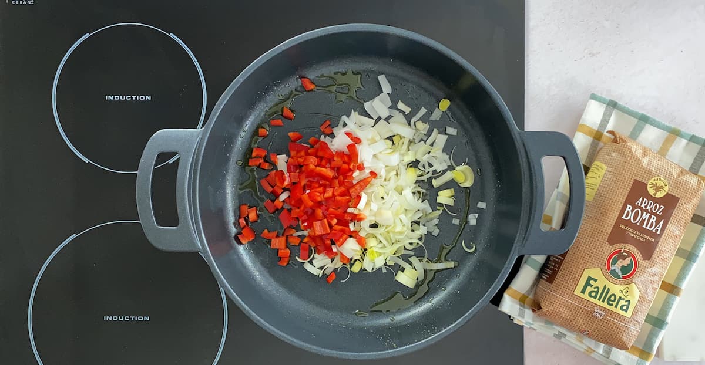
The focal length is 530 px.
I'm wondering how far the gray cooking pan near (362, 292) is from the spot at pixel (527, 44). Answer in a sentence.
Measured point to point, the spot at pixel (527, 44) and the gray cooking pan near (362, 292) are 300 mm apart.
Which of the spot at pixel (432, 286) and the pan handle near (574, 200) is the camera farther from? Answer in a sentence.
When the spot at pixel (432, 286) and the pan handle near (574, 200) are compared by camera distance, the farther is the spot at pixel (432, 286).
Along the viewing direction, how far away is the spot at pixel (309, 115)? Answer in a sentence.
The spot at pixel (309, 115) lies at roughly 541 mm from the camera.
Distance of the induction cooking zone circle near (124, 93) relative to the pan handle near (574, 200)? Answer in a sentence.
The 3D distance between the pan handle near (574, 200) and the induction cooking zone circle near (124, 93) comes to 428 mm.
